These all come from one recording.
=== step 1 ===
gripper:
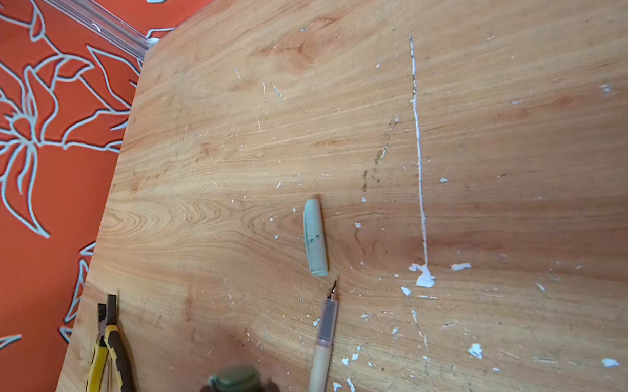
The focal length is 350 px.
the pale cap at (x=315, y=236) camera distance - 28 cm
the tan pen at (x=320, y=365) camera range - 25 cm
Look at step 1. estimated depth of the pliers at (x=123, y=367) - 38 cm
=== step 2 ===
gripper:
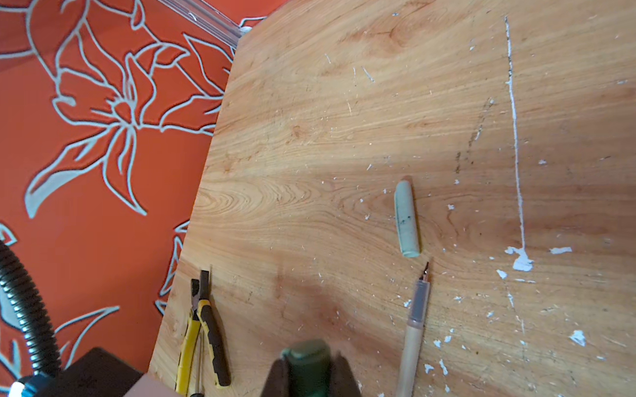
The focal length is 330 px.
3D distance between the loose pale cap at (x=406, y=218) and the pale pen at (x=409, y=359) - 10 cm
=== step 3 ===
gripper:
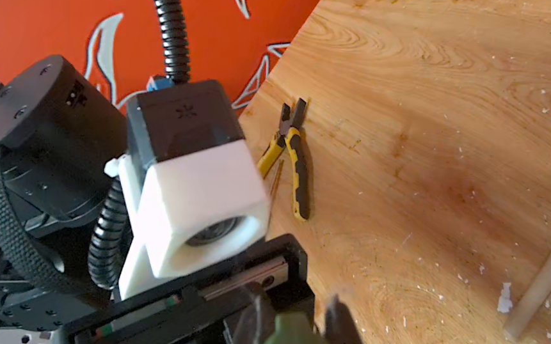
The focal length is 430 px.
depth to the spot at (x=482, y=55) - 40 cm
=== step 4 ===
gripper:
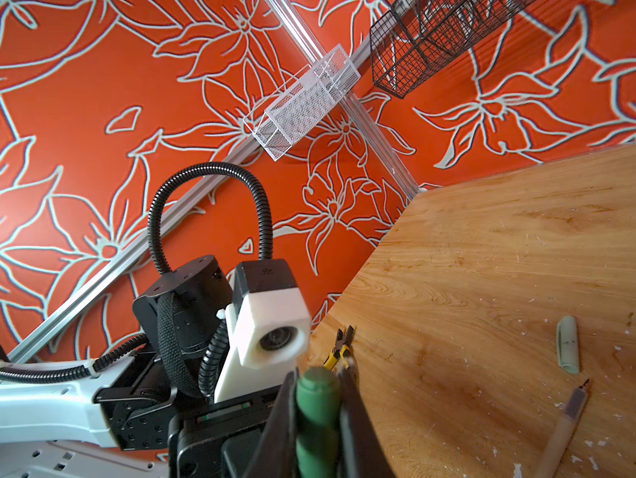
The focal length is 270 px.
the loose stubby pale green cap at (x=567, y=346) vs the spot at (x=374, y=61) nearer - the loose stubby pale green cap at (x=567, y=346)
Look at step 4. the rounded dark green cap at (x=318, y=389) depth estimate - 7 cm
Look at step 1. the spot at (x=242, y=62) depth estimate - 43 cm
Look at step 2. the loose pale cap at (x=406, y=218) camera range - 26 cm
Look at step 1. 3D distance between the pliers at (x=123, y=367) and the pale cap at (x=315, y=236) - 30 cm
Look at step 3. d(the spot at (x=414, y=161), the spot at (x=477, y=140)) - 6 cm
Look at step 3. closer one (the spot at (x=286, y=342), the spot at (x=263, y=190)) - the spot at (x=286, y=342)
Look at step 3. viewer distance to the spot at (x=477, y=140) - 38 cm
